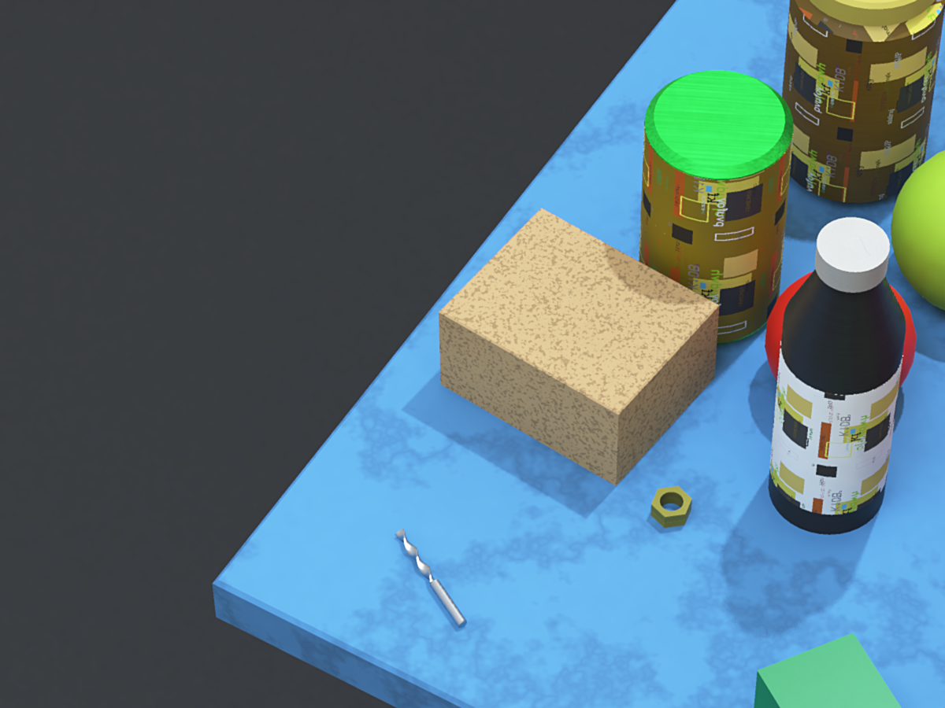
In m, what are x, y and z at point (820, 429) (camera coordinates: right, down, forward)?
(0.149, 0.032, 1.514)

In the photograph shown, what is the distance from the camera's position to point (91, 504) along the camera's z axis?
254.5 cm

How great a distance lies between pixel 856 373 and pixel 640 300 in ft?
0.457

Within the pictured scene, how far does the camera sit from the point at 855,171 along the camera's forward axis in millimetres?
1671

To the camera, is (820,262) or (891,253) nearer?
(820,262)

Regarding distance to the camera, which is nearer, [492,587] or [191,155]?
[492,587]

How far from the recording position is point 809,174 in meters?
1.684

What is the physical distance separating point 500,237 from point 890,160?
0.188 meters

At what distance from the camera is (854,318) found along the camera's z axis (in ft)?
4.820

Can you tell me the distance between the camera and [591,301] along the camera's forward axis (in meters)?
1.588

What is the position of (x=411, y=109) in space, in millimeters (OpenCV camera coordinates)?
(-48, -193, 2790)

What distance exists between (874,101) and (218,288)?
1.108 meters

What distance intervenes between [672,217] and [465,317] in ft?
0.337

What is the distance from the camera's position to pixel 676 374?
158.3 cm

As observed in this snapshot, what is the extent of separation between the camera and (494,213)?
2719mm

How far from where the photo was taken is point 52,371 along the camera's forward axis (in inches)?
103.30

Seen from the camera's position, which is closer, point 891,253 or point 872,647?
point 872,647
